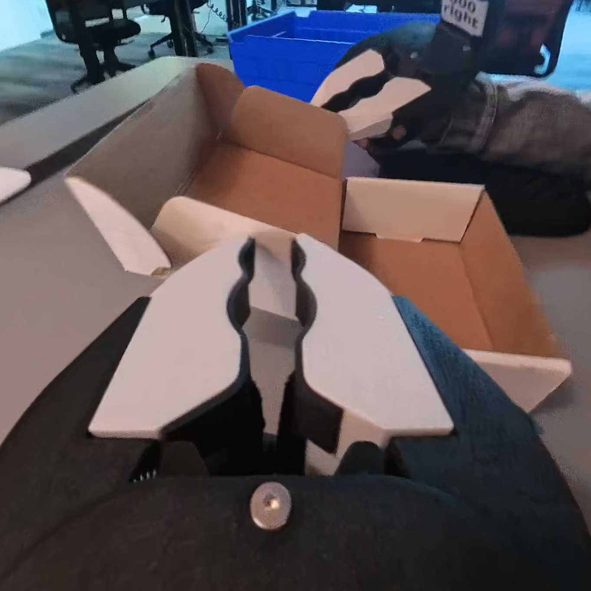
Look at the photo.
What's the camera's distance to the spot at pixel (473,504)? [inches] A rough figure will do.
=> About 2 in.
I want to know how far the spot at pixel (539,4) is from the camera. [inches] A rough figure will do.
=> About 59 in.
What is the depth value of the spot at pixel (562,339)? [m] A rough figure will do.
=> About 0.24 m.
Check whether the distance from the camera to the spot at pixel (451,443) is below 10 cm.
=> Yes.
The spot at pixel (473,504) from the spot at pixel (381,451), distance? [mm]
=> About 14 mm.
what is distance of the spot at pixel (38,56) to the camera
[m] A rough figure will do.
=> About 3.41 m.
